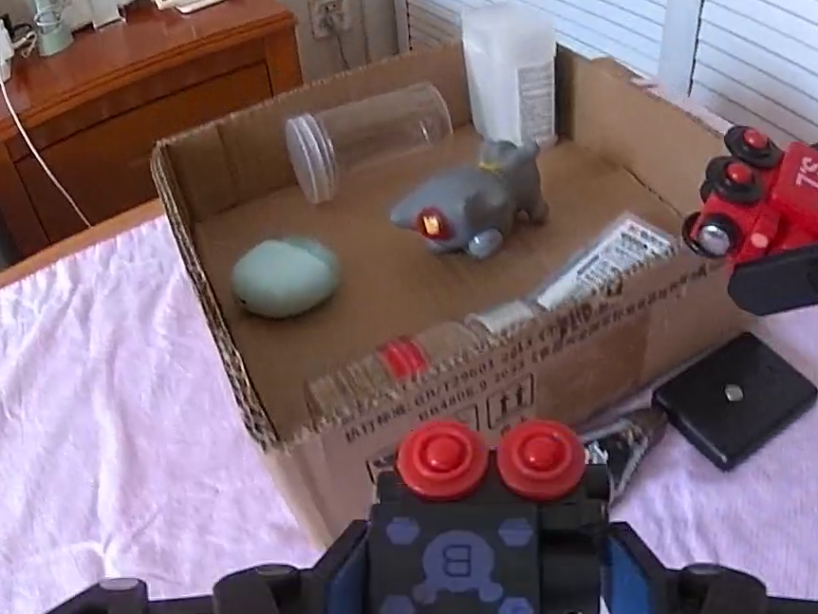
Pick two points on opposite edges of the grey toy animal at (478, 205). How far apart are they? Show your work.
Actual size ≈ 4.2 cm
Edges: (454, 168), (502, 242)
Size in the image = √((502 − 454)² + (242 − 168)²) = 88 px
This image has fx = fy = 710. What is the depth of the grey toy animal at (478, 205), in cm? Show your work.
Depth = focal length × actual size ÷ size in the image = 710 × 4.2 ÷ 88 = 33.9 cm
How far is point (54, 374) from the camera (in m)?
0.335
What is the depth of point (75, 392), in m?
0.326
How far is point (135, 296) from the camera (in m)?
0.372
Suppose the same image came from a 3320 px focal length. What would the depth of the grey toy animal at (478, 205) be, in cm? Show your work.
Depth = focal length × actual size ÷ size in the image = 3320 × 4.2 ÷ 88 = 158.5 cm
